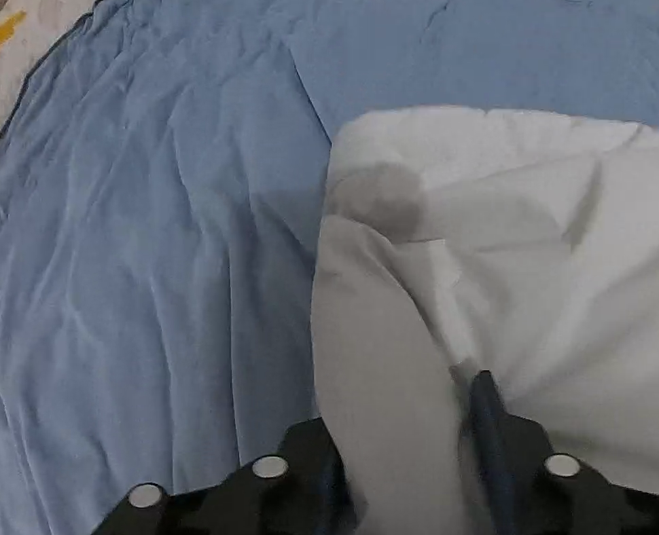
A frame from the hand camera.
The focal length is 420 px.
### How far into the scene is point <285, 195>, counting from the camera?
A. 0.171 m
B. 0.303 m
B.

### What's the z-distance of point <266, 104> from the camera?
A. 0.643 m
B. 0.383 m
C. 1.079 m
D. 0.228 m
B.

### Is point <212, 459> out past 0.4 m from the camera?
A. No
B. Yes
A.

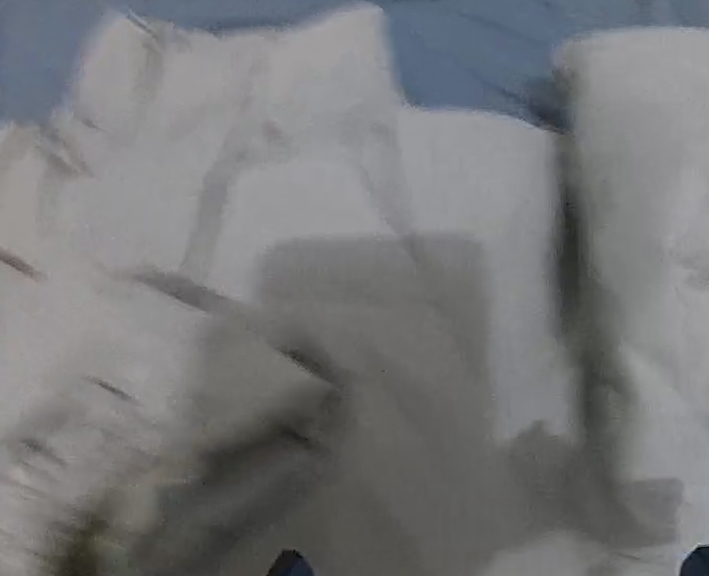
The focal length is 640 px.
### How far into the scene is point <136, 28>, counting from the camera?
A. 0.730 m
B. 0.392 m
B.

### What's the z-distance of point <332, 414> from the camera?
A. 0.249 m
B. 0.080 m
C. 0.141 m
D. 0.438 m
A.

### Is point <376, 241> out past 0.2 m from the camera?
A. No
B. Yes
B.

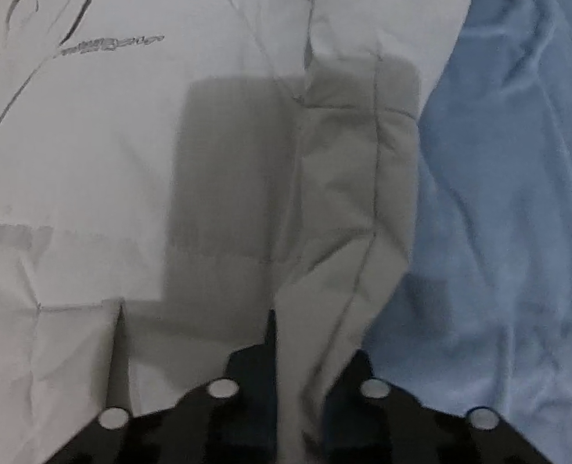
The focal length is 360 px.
### How far into the scene is point <237, 403>, counting from the camera?
A. 0.129 m
B. 0.046 m
C. 0.077 m
C.

### What's the z-distance of point <321, 53> from the camera?
A. 0.076 m
B. 0.131 m
B.

### Is point <125, 415> out past 0.1 m from the camera?
A. No
B. Yes
A.

